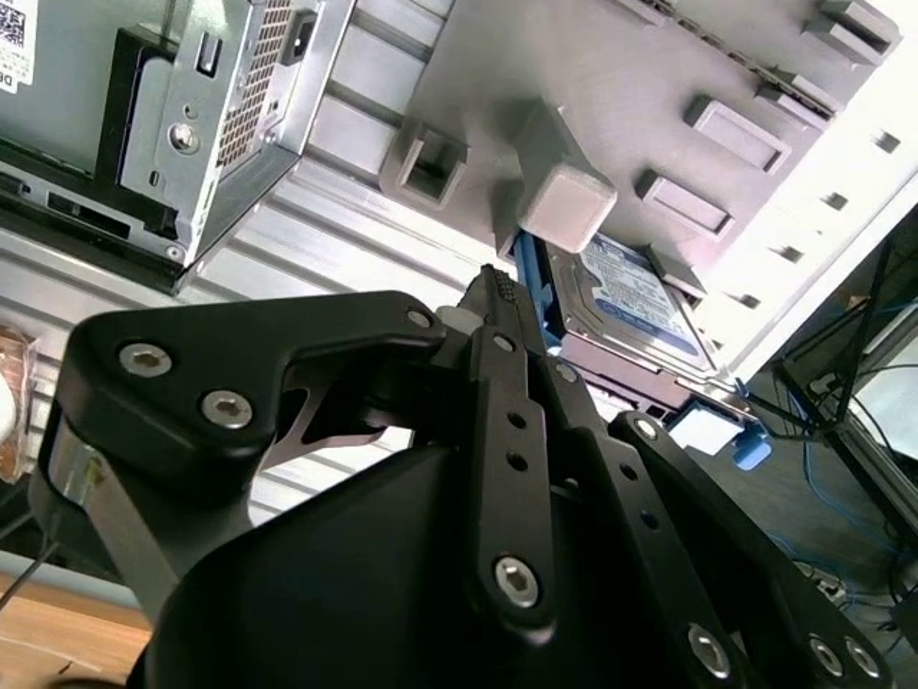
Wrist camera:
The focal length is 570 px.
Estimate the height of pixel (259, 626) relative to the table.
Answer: 31.2 cm
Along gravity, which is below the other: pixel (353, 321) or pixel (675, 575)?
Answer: Pixel (353, 321)
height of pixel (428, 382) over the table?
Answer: 25.3 cm
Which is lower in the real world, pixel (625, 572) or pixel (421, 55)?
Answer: Pixel (421, 55)
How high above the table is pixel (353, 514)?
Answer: 29.4 cm
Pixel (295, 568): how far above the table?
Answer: 30.5 cm
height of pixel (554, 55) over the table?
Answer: 0.0 cm
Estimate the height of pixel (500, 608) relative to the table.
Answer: 30.7 cm
